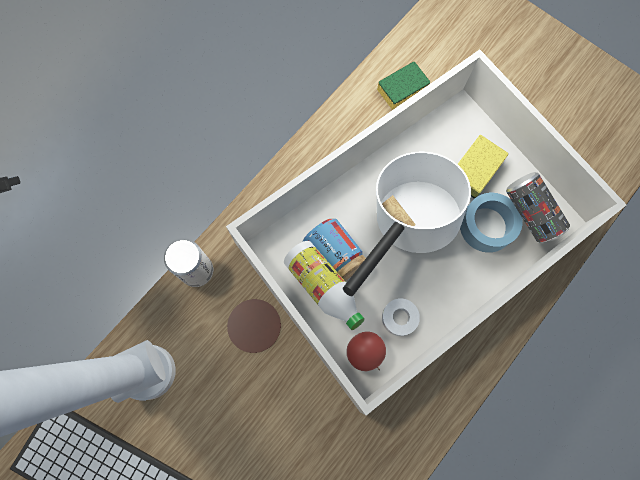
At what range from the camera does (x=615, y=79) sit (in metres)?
1.179

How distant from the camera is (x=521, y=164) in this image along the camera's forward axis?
44.15 inches

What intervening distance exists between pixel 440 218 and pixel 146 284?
3.522 ft

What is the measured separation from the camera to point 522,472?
1615mm

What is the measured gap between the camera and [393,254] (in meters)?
1.069

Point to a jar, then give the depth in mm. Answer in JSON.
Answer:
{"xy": [336, 247], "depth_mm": 985}

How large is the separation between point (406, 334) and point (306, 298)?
0.659 feet

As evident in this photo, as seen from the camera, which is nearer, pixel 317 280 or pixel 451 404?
pixel 317 280

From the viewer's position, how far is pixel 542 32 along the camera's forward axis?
1208mm

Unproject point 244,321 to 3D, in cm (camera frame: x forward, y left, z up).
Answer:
(103.0, 14.4, -15.5)

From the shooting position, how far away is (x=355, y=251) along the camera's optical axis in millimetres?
991

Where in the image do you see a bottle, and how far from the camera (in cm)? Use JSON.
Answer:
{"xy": [322, 283], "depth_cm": 92.0}

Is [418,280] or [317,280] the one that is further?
[418,280]

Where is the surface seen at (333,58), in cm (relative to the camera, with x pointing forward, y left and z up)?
(197.6, -4.9, 66.2)

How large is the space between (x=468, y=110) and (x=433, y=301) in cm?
42.0

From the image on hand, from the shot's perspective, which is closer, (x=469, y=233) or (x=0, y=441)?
(x=469, y=233)

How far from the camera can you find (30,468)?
3.108 ft

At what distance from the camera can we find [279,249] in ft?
3.507

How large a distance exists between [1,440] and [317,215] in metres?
1.271
